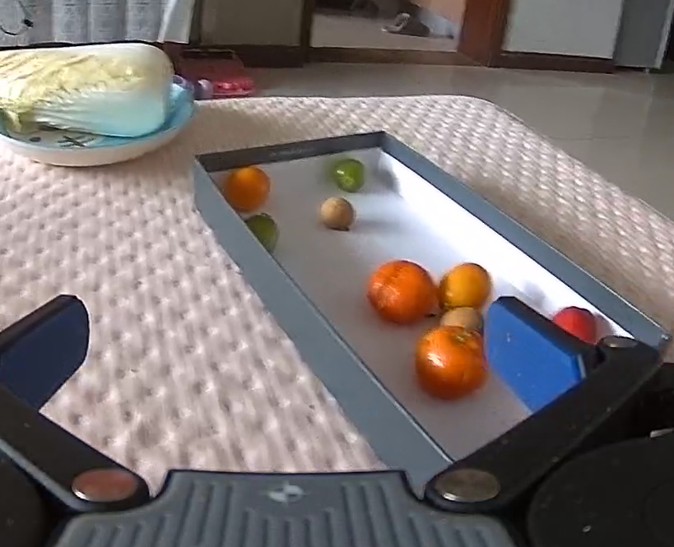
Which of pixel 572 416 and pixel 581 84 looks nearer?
pixel 572 416

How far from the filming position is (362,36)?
2.844 meters

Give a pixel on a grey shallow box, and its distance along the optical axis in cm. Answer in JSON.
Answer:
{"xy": [290, 294], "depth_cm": 32.8}

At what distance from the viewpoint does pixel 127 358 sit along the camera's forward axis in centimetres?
31.7

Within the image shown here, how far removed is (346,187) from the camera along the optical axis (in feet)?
1.617

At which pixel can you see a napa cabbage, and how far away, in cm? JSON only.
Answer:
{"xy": [72, 88], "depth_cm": 47.4}

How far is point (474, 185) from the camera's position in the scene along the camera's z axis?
547mm

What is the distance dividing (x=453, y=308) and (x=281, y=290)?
0.336 ft

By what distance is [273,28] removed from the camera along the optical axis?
2.203 meters

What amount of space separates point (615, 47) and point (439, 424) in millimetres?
3305

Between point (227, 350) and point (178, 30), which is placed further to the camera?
point (178, 30)

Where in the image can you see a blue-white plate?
(93,141)

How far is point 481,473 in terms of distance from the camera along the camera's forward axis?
6.6 cm

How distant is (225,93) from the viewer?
1.908 m

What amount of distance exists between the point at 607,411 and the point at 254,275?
306mm

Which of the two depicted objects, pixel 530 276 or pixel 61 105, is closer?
pixel 530 276

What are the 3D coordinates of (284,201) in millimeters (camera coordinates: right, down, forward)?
(-40, -55, 469)

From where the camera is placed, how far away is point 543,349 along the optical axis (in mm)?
120

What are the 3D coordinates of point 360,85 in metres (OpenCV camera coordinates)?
(0.093, -0.716, 2.286)

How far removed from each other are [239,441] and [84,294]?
142 millimetres
